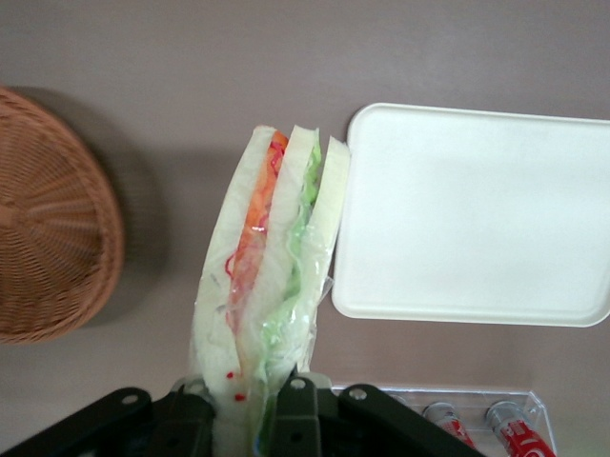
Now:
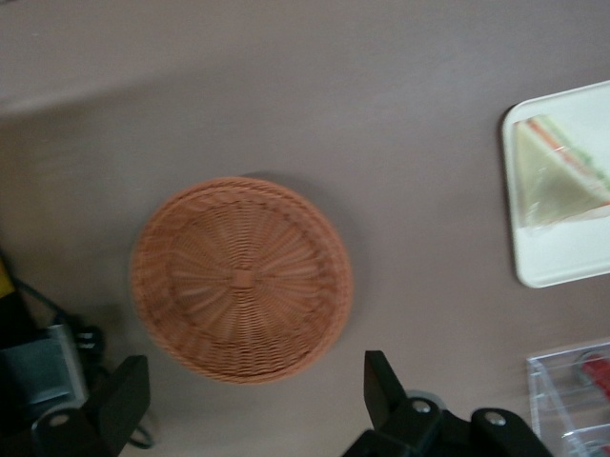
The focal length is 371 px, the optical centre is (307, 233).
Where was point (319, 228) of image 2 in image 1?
[91, 181]
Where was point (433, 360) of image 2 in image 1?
hidden
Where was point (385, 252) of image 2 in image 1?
[188, 232]
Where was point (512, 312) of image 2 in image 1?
[318, 334]
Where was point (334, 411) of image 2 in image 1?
[103, 390]
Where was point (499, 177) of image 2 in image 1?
hidden
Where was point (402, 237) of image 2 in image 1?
[211, 220]
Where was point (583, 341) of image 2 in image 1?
[385, 381]
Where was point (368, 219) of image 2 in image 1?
[174, 188]
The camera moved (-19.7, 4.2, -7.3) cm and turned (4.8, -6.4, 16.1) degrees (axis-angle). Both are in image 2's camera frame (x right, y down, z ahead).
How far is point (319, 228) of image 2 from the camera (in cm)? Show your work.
In image 1: (91, 181)
Lens distortion: small
Corrected for the turn = (91, 181) rotated by (-4.8, 6.4, -16.1) degrees = (142, 267)
Disparity in x = 142 − 319 = -177 px
Pixels from centre = 142 − 307 = -165 px
Depth = (focal length × move right − pixels from centre × move ahead) / disparity = (371 × (-19.7) − (-165) × (-7.3)) / (-177) = (-7308.7 − 1204.5) / (-177) = -8513.2 / (-177) = 48.1 cm
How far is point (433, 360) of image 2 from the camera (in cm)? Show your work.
In image 1: hidden, so can't triangulate
Estimated depth ≈ 57.6 cm
